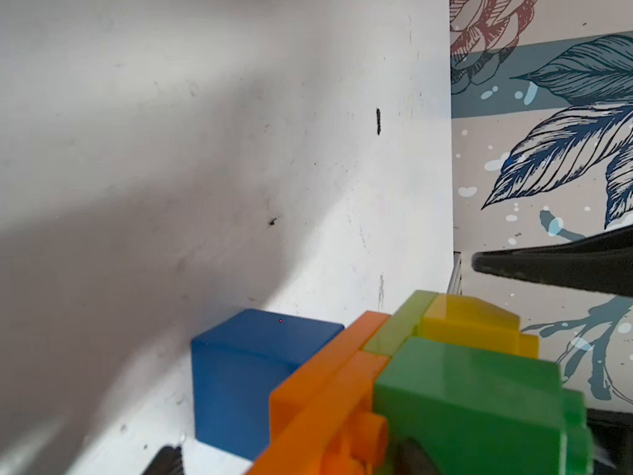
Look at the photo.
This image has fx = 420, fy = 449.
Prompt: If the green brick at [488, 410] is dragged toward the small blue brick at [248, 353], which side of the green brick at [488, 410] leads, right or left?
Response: left

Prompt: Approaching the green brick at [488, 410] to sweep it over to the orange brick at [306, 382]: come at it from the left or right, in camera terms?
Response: right

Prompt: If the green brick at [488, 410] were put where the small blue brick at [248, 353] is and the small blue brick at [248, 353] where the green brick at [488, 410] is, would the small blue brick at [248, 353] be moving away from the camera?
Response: no

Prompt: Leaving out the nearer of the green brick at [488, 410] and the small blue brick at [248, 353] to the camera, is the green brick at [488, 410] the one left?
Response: no

